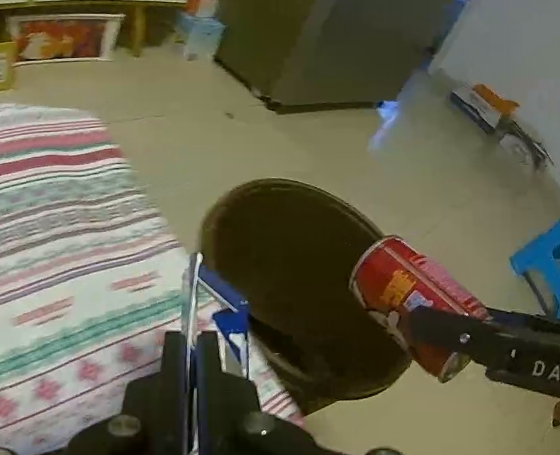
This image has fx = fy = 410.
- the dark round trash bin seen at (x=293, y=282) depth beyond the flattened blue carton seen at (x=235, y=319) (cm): 43
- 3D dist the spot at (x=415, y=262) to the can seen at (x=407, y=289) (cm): 2
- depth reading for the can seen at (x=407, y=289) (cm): 22
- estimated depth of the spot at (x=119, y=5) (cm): 96
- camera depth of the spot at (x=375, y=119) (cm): 160
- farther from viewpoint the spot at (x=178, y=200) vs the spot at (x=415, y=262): spot at (x=178, y=200)
